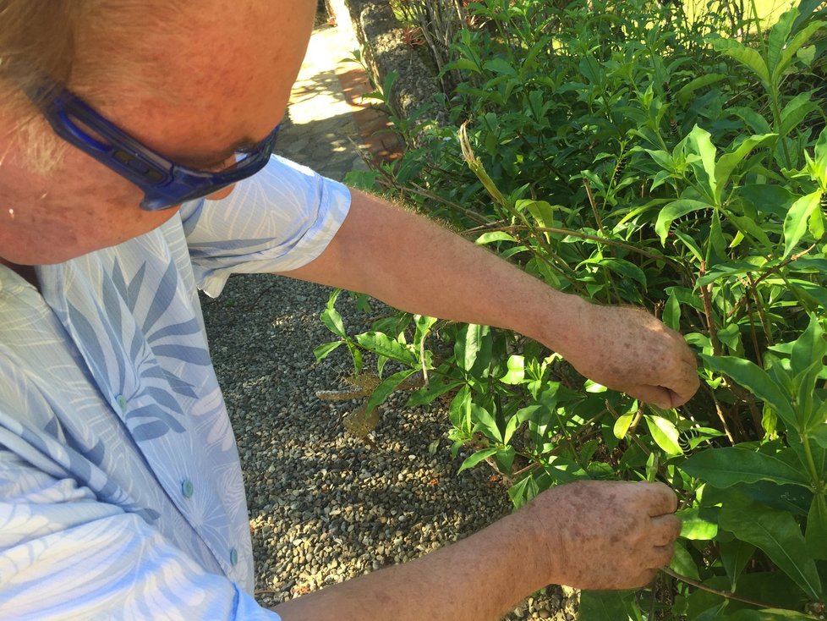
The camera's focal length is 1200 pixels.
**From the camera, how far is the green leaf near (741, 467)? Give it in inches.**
Approx. 33.6 in.

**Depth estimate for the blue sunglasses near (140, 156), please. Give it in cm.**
Approx. 76.4 cm.

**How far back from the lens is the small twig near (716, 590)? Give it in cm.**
Approx. 94.8 cm.

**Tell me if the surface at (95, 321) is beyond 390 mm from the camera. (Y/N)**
Y.

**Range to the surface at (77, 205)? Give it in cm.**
Approx. 79.6 cm.

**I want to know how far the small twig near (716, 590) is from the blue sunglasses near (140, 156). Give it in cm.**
Approx. 55.2 cm.

